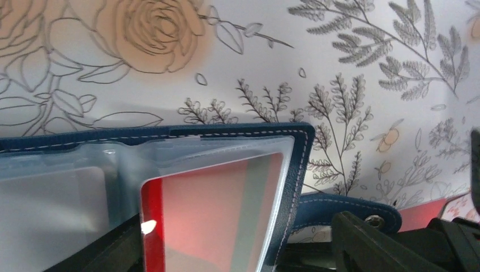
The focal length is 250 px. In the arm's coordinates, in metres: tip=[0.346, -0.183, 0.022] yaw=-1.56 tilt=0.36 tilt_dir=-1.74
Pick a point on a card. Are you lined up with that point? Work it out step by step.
Card: pixel (207, 209)
Where the gripper would land: (237, 207)
Gap right in the picture: about -0.012 m
Gap up in the picture: about 0.004 m
Picture right, in the arm's axes = (cos(yaw), sin(yaw)) = (cos(-1.56), sin(-1.56)) = (0.011, -1.000)
Picture up, in the arm's axes = (-sin(yaw), cos(yaw)) = (1.000, 0.011)
Move = gap right * picture right + gap up * picture up = -0.012 * (0.011, -1.000) + 0.004 * (1.000, 0.011) = (0.004, 0.012) m
New position = tip + move = (0.346, -0.183) + (0.004, 0.012) = (0.350, -0.171) m
Length of the move = sqrt(0.004^2 + 0.012^2) = 0.013 m
Lined up (within 0.02 m)? 0.013 < 0.02, so yes
